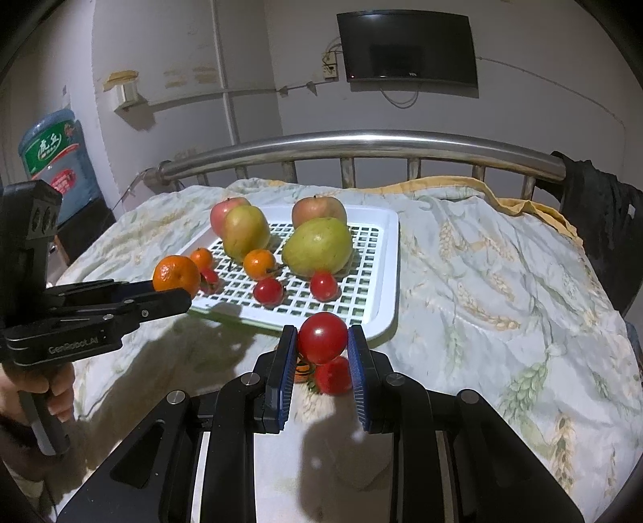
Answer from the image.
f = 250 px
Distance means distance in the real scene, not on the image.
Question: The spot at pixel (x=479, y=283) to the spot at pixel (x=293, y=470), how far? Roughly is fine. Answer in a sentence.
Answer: I'd say 28 centimetres.

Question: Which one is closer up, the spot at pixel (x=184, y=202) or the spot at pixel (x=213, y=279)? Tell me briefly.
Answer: The spot at pixel (x=213, y=279).

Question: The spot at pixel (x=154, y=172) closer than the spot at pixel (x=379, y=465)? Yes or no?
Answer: no

